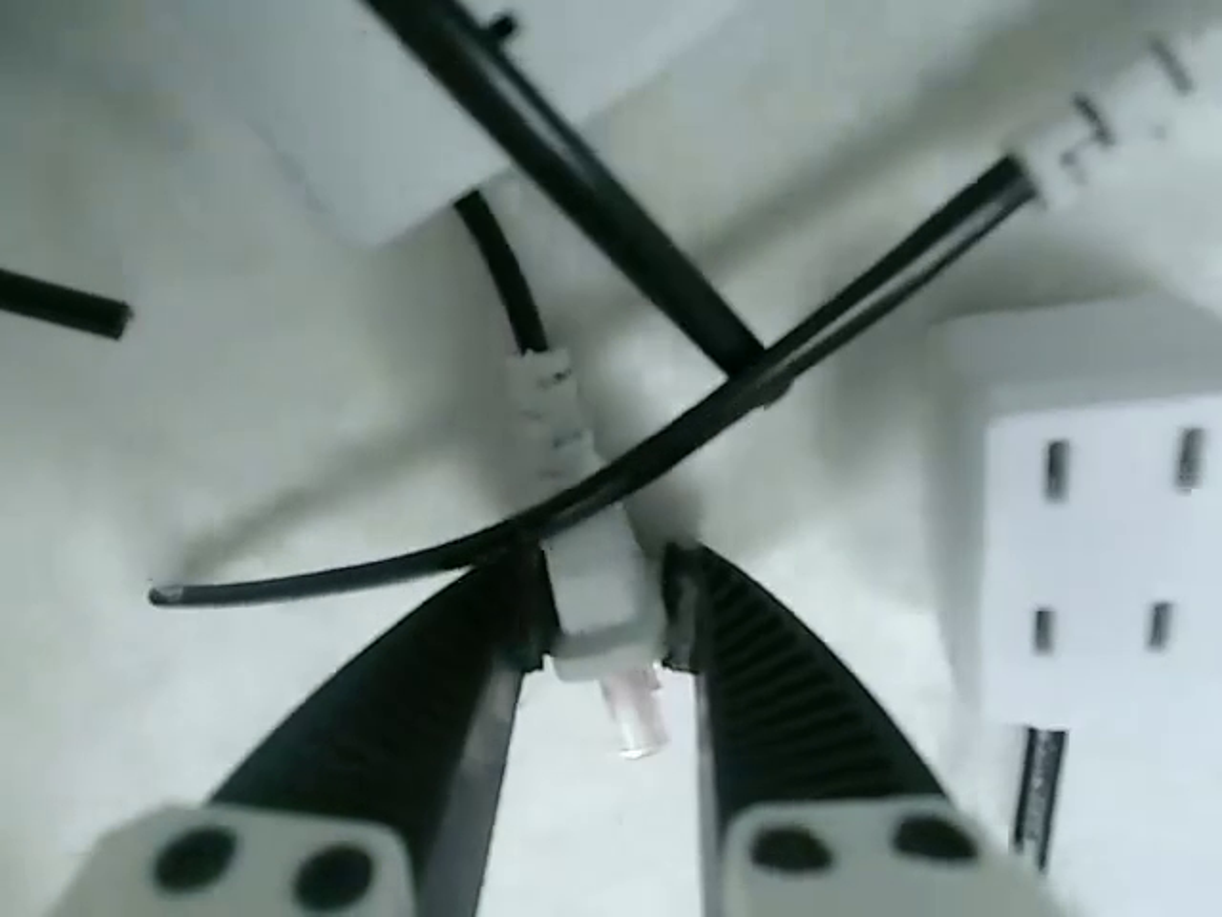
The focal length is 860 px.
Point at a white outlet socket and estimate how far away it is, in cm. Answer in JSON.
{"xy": [1079, 438], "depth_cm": 8.8}
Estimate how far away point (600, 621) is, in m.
0.12
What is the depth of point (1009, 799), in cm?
14.2
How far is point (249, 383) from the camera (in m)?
0.11
